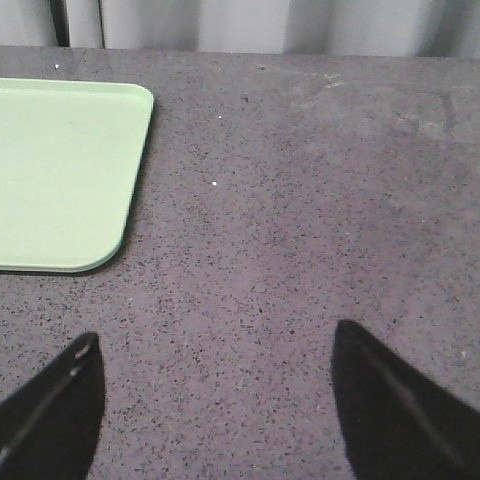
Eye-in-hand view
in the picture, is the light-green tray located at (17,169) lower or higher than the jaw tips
higher
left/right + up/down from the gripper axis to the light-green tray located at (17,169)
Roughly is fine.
left 19 cm and down 4 cm
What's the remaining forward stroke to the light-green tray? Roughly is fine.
35 cm
